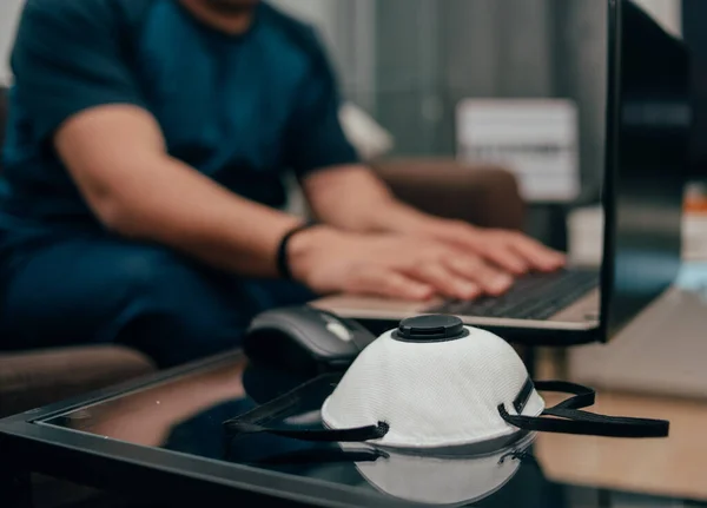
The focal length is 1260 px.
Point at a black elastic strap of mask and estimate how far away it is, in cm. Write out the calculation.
Pixel: (580, 417)
Endpoints: (499, 404), (668, 429)
Apparent size = √((668 − 499)² + (429 − 404)²) = 171 px
True size ≈ 9.7 cm
Depth = focal length × true size / apparent size = 1260 × 9.7 / 171 = 71.5 cm
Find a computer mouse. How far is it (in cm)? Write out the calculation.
Pixel: (305, 341)
Endpoints: (244, 338), (372, 341)
Apparent size = √((372 − 244)² + (341 − 338)²) = 128 px
True size ≈ 8.9 cm
Depth = focal length × true size / apparent size = 1260 × 8.9 / 128 = 87.6 cm
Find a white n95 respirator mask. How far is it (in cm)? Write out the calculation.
Pixel: (444, 394)
Endpoints: (225, 422), (667, 422)
Apparent size = 667 − 225 = 442 px
True size ≈ 25.3 cm
Depth = focal length × true size / apparent size = 1260 × 25.3 / 442 = 72.1 cm
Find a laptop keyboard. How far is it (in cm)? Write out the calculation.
Pixel: (528, 297)
Endpoints: (428, 311), (598, 282)
Apparent size = √((598 − 428)² + (311 − 282)²) = 172 px
True size ≈ 13.6 cm
Depth = focal length × true size / apparent size = 1260 × 13.6 / 172 = 99.6 cm
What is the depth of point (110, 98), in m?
1.212
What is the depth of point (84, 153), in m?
1.188
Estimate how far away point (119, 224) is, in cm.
118.3
